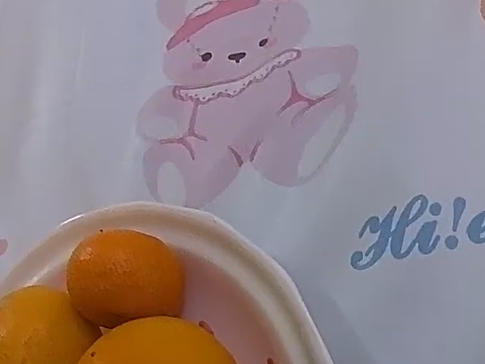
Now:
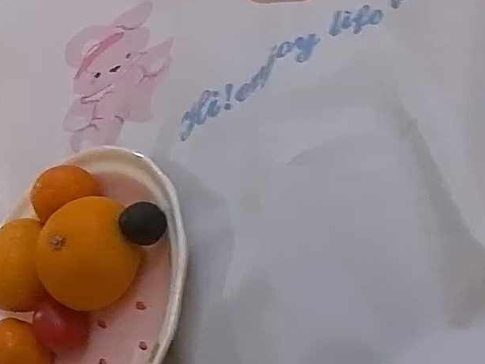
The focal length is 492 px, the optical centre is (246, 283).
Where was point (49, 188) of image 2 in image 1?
[101, 270]
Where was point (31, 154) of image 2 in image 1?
[77, 147]
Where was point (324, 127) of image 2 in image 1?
out of view
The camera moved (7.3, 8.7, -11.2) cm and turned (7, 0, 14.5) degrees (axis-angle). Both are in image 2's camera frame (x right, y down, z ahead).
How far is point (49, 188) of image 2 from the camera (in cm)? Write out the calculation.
Match in image 1: (101, 270)
Lens distortion: too large to triangulate
Depth by eye ~ 27.9 cm
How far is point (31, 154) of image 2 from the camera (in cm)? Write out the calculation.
Match in image 1: (77, 147)
Lens distortion: too large to triangulate
Depth by eye ~ 36.2 cm
